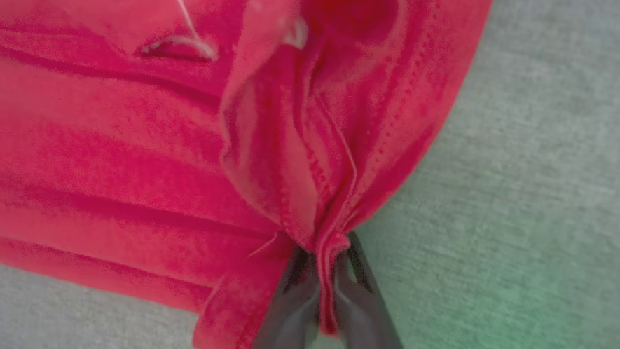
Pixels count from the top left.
The image puts the bunched red hem seen at 319,193 at a depth of 8.6 centimetres.
Along the camera's viewing axis, pixel 150,279 is 10.2 centimetres out.
The distance from the camera to pixel 531,163 is 8.3 centimetres.
Relative to the camera, pixel 297,163 sits at a depth of 8.6 centimetres.
The estimated depth of pixel 36,317 from the camera is 11.6 centimetres.
